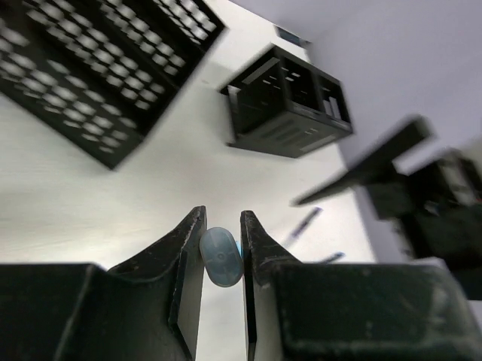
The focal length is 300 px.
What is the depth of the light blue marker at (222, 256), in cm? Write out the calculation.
True size ≈ 1.4 cm
Edge pixels: (204, 263), (238, 250)
Apparent size = sqrt((238 - 204)^2 + (263 - 250)^2) = 36 px
Depth = focal length * true size / apparent size = 300 * 1.4 / 36 = 11.7 cm
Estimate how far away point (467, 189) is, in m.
0.201
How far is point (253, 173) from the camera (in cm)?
50.5
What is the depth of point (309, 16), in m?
0.733
